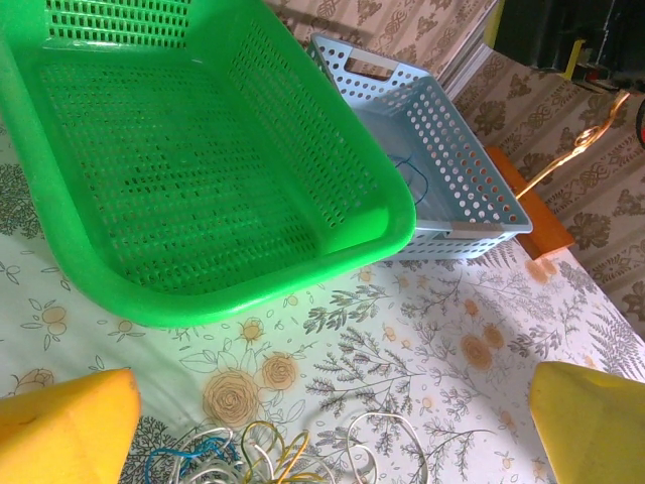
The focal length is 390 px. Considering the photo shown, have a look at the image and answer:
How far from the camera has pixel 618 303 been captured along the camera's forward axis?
25.65 inches

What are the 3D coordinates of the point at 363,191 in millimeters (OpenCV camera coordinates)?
(34, -47, 358)

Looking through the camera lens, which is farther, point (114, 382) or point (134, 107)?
point (134, 107)

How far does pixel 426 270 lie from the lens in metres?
0.45

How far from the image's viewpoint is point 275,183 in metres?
0.41

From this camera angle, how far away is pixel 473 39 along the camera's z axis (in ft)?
2.45

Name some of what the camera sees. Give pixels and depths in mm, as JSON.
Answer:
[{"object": "bench", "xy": [454, 334], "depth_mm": 408}]

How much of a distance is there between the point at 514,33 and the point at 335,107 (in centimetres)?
16.1

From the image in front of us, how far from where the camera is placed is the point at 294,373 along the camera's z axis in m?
0.30

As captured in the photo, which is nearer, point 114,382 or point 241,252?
point 114,382

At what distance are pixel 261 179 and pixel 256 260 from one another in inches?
3.89

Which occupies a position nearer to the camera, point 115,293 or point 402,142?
point 115,293

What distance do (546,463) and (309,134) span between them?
0.39 metres

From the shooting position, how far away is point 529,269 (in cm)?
54.9

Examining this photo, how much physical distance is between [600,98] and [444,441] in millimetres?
609

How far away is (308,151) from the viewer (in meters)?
0.40

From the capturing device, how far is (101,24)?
0.39m

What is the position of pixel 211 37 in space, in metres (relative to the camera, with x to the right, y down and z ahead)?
(-0.131, -0.234, 0.446)
